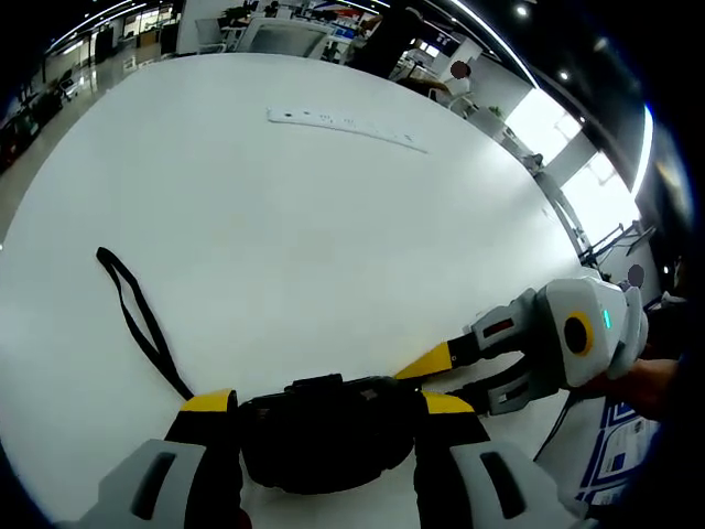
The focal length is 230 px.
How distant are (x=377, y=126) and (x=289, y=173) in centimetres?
22.6

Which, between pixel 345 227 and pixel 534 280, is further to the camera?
pixel 534 280

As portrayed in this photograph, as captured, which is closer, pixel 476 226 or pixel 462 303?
pixel 462 303

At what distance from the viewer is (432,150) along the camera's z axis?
0.368 meters

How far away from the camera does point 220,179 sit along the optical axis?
0.198 m

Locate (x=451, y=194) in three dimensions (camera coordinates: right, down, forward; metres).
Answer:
(0.176, -0.133, 0.313)

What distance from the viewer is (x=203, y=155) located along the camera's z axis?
0.669 feet

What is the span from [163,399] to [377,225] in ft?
0.797

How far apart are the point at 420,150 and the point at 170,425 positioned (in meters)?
0.485

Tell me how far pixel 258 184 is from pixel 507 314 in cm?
25.4

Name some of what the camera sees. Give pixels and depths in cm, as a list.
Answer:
- black tape measure (325, 446): 7.4 cm

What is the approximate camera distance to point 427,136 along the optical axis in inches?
15.67

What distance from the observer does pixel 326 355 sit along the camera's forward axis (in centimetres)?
16.3

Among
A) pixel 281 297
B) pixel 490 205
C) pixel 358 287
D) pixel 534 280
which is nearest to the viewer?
pixel 281 297

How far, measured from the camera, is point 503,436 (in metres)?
0.173

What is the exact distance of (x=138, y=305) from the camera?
12.9 cm

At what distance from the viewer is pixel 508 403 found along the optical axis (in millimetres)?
128

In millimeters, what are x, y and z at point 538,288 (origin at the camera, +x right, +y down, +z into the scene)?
(369, 14, 312)
